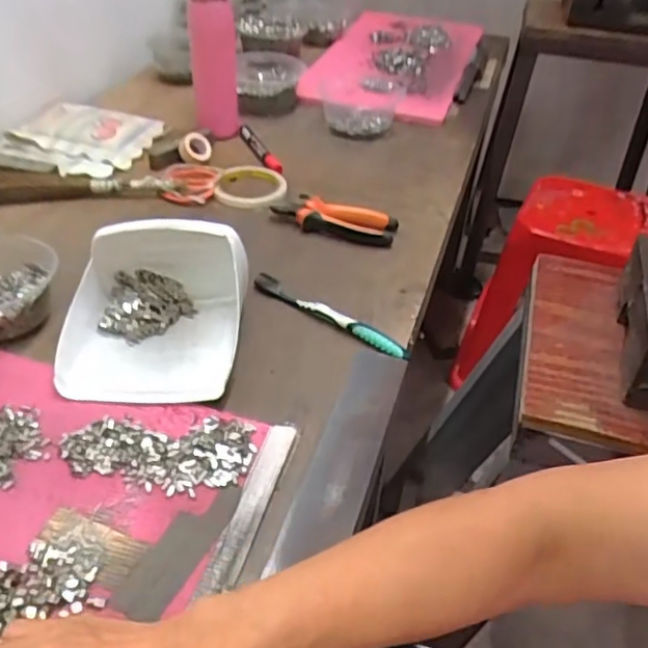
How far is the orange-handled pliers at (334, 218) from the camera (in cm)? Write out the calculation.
Opposite edges: (272, 206), (394, 234)
Physical span across the view ≈ 15.3 cm
Span in the image = √((394 - 272)² + (234 - 206)²) = 125 px
Focal length ≈ 660 px
Distance = focal length · physical span / span in the image = 660 · 15.3 / 125 = 80.8 cm
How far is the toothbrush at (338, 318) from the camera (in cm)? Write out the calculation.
Opposite edges: (255, 279), (408, 356)
Physical span across the view ≈ 17.2 cm
Span in the image = √((408 - 255)² + (356 - 279)²) = 171 px
Distance = focal length · physical span / span in the image = 660 · 17.2 / 171 = 66.4 cm
